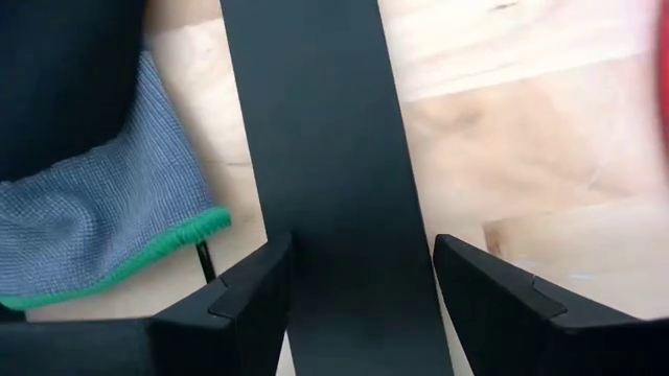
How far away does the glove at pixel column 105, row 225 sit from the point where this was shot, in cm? 10.8 cm
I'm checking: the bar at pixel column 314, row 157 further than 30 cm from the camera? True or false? false
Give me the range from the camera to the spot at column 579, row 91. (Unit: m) 0.104 m
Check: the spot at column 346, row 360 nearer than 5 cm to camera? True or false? false
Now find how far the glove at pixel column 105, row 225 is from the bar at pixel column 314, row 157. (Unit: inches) 2.8 in
